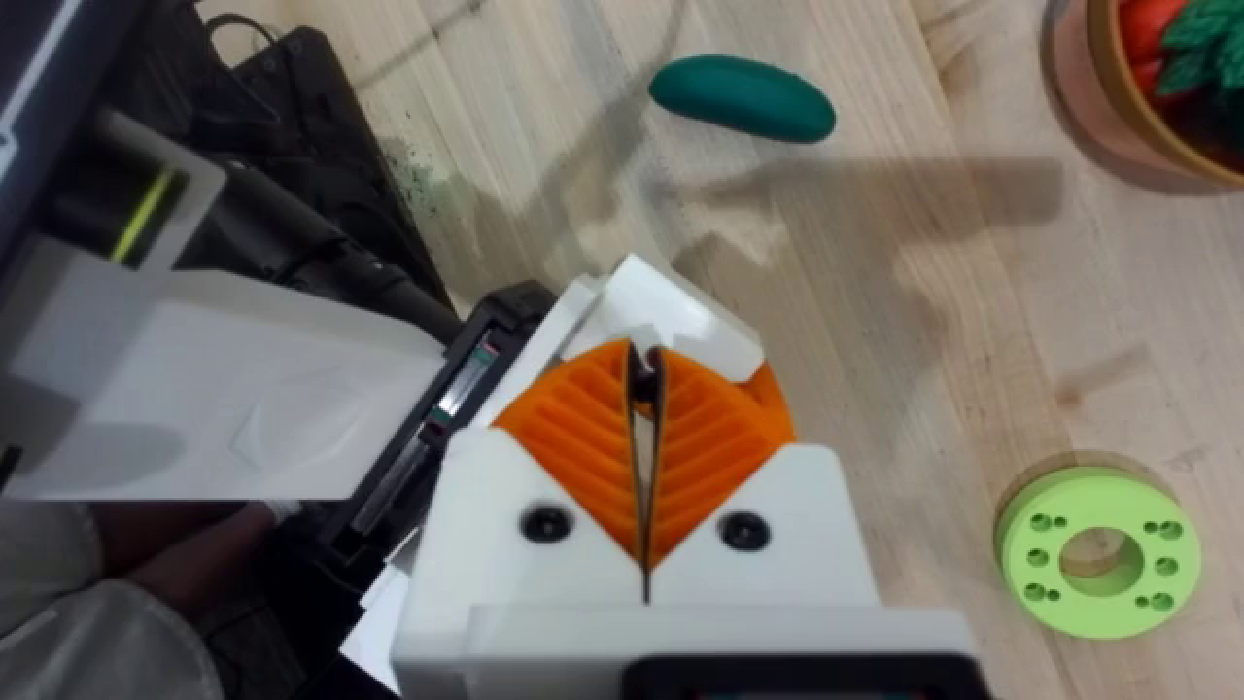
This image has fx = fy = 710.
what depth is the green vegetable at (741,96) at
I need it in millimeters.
334 millimeters.
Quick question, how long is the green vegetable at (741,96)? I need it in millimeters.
89 millimeters.
